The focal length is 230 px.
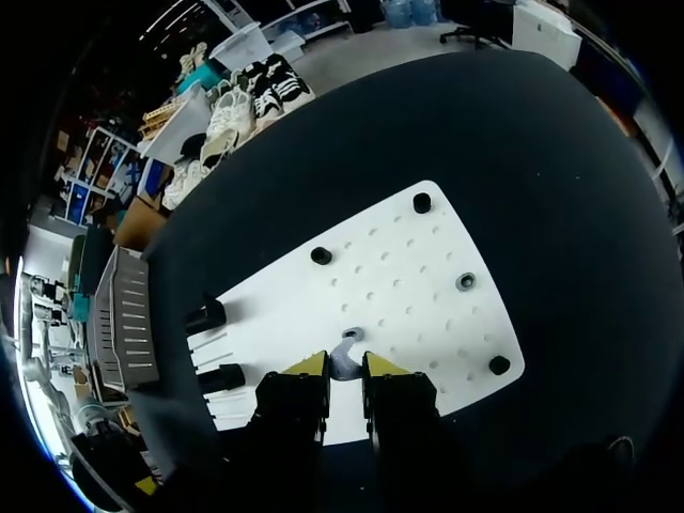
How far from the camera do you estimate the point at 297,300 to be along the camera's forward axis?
170 mm

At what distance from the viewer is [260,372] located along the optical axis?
0.559 ft

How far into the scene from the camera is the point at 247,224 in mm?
213

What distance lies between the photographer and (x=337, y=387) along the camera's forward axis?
148 mm

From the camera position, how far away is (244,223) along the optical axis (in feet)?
0.71

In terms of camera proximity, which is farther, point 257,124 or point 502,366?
point 257,124

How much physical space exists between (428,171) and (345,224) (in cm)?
8.0

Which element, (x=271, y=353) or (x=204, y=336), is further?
(x=204, y=336)

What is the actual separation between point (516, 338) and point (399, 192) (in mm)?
139

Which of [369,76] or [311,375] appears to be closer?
[311,375]

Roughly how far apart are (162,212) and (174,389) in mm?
1331

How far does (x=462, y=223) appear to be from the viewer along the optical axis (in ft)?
0.46

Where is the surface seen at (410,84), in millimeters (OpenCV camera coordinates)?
(72, -206, 183)

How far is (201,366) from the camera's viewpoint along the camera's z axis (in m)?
0.20

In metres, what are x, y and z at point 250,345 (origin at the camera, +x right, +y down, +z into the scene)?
(-0.085, 0.068, 0.178)

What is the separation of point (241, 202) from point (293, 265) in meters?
0.12

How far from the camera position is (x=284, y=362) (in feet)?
0.54
